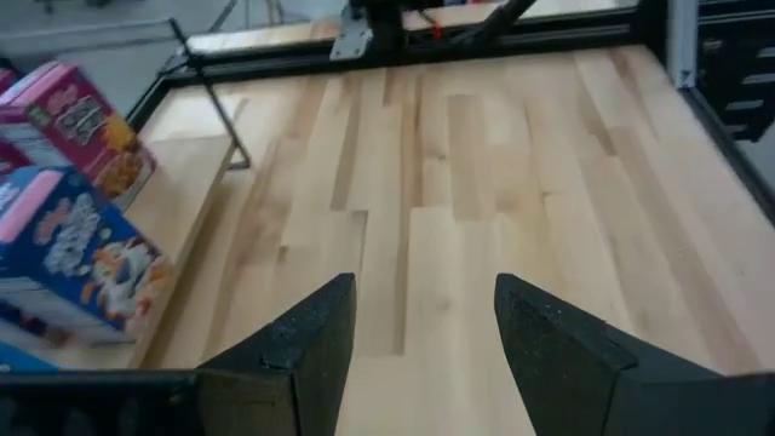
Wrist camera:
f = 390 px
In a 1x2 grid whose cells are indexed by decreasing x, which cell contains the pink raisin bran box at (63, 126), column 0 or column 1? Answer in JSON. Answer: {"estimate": "column 1"}
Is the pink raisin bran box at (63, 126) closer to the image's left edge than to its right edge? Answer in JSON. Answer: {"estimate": "yes"}
